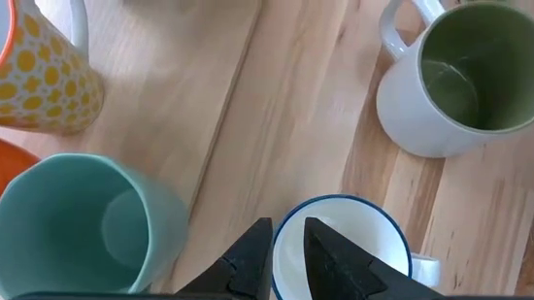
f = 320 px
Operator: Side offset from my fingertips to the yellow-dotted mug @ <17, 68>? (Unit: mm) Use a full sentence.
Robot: The off-center distance of the yellow-dotted mug @ <17, 68> from the gripper centerline is 143 mm to the left.
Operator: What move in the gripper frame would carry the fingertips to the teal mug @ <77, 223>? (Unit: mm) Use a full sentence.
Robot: Using the gripper's own axes, the move from the fingertips to the teal mug @ <77, 223> is 138 mm to the left, 48 mm down and 94 mm forward.
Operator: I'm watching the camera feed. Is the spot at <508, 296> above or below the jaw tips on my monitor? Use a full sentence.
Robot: In the picture, the spot at <508, 296> is below the jaw tips.
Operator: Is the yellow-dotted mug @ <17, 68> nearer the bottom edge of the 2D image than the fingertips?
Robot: No.
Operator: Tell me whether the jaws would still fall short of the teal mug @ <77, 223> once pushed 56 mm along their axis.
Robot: Yes.
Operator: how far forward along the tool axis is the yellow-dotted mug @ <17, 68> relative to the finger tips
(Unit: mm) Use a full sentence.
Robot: Measured along the approach axis, the fingertips are short of the yellow-dotted mug @ <17, 68> by 81 mm.
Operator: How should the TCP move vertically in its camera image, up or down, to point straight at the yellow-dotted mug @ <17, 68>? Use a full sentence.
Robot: To line up on the yellow-dotted mug @ <17, 68>, the camera view shows the gripper should go up.
